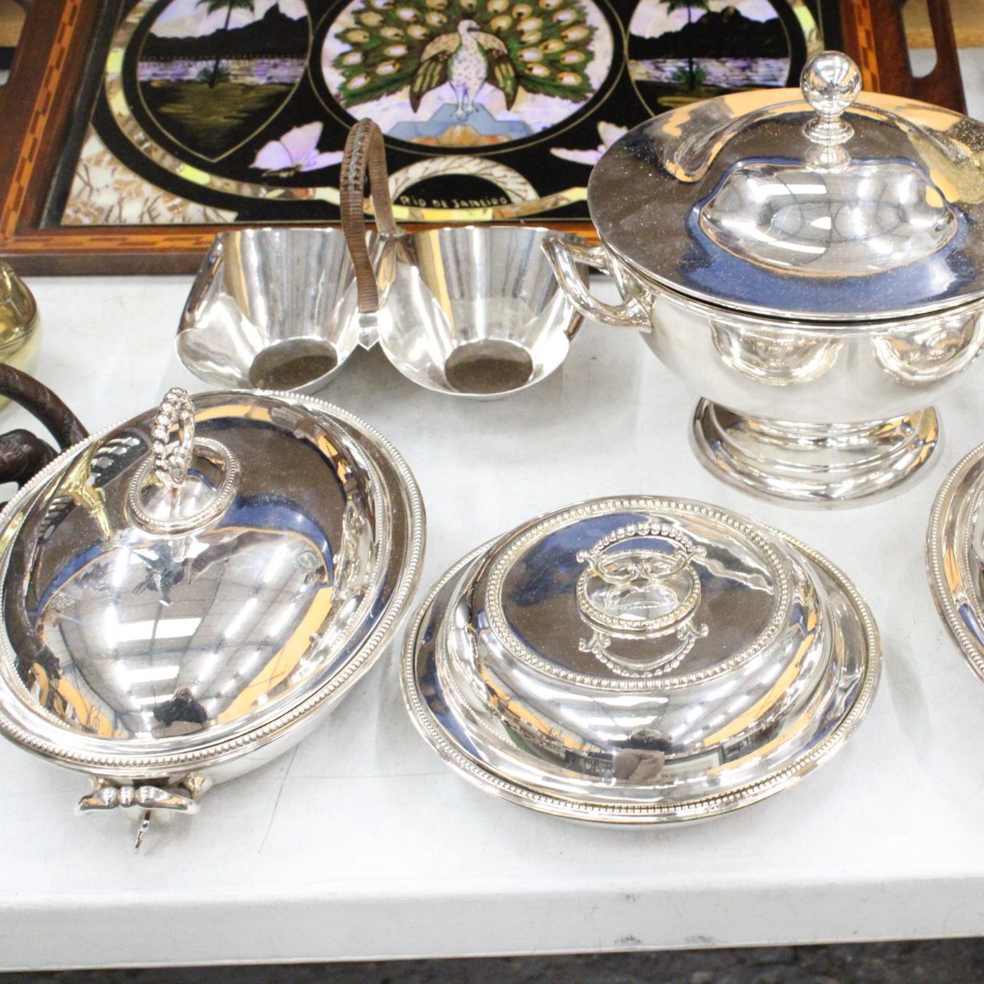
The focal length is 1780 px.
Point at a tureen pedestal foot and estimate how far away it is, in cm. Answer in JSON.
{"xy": [815, 456], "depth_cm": 121.1}
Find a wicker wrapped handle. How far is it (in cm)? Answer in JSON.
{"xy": [354, 205], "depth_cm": 118.0}
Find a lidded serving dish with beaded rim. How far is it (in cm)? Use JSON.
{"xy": [641, 661], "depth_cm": 99.0}
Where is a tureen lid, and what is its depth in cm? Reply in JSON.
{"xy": [824, 202], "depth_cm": 106.0}
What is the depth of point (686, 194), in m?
1.091
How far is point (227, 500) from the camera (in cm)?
105.3
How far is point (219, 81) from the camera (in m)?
1.562
